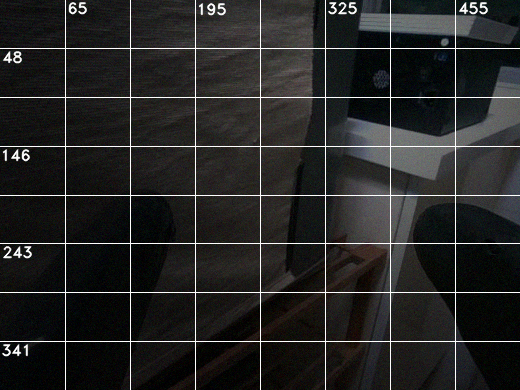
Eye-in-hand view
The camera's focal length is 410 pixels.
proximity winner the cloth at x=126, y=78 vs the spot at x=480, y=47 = cloth at x=126, y=78
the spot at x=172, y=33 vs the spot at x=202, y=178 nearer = spot at x=172, y=33
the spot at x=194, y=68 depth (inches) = 10.7
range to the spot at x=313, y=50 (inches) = 14.3
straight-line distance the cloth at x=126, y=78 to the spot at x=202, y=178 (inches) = 3.8
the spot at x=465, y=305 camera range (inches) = 3.3
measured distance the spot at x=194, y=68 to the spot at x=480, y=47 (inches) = 20.1
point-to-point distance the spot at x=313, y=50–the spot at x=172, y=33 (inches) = 6.2
